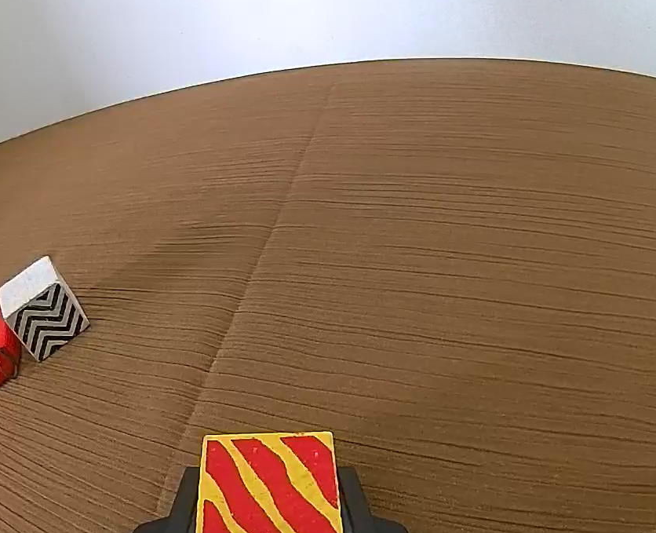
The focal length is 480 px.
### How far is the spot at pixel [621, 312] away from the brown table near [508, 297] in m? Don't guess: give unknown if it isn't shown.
0.044

